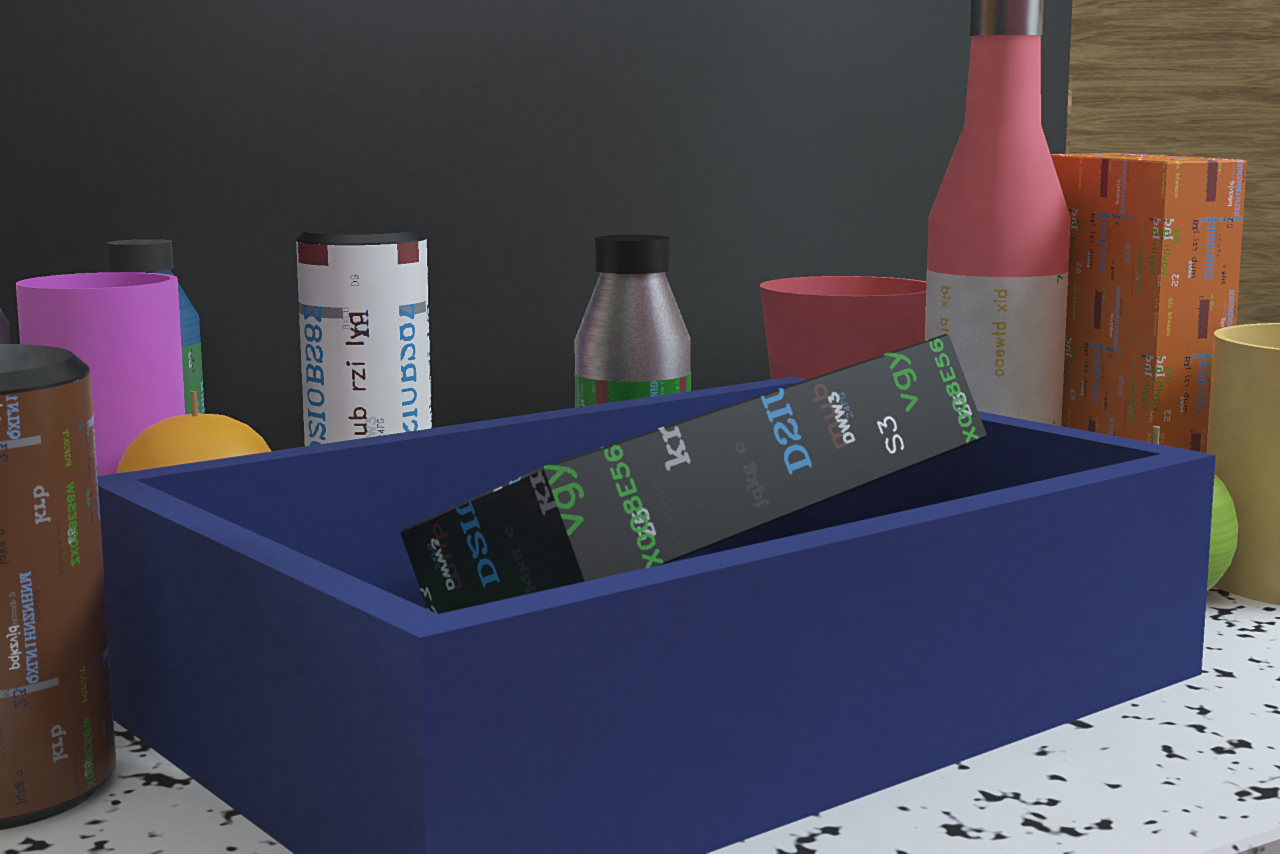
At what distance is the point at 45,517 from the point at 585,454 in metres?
0.145

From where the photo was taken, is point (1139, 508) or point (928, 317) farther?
point (928, 317)

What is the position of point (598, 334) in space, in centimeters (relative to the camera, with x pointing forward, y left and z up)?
(67.0, 1.6, 3.6)

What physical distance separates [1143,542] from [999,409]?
190 millimetres

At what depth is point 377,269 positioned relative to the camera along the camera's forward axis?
84.7 cm

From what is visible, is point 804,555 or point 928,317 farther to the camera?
point 928,317

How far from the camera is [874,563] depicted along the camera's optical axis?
1.505 ft

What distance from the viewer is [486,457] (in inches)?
23.74

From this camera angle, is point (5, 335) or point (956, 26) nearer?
point (5, 335)

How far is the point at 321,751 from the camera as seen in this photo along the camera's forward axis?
0.416 m

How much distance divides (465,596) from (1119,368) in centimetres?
33.4

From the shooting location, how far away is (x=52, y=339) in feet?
2.341

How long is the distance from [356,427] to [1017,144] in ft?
1.170

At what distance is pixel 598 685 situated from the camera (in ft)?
1.327

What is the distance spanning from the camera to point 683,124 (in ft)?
3.587

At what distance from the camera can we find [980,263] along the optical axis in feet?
2.332

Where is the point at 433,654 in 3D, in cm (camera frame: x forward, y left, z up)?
(37.4, 4.5, -5.0)
